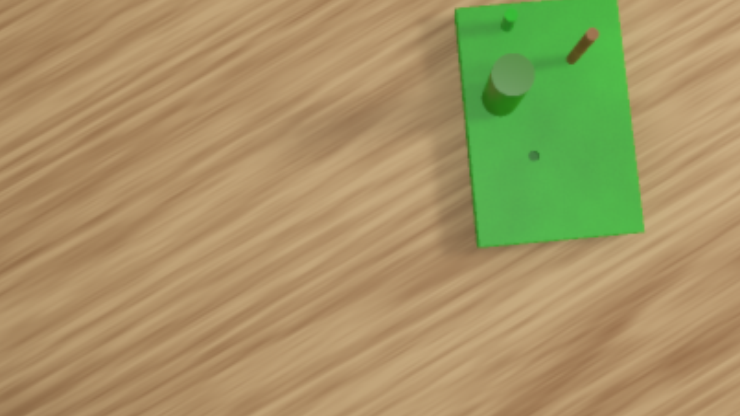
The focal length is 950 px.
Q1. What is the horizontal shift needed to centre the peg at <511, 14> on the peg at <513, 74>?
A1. approximately 0.027 meters

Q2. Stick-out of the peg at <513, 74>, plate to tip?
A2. approximately 0.053 meters

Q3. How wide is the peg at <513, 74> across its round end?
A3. approximately 0.014 meters

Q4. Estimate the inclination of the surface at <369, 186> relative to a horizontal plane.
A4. approximately 0 degrees

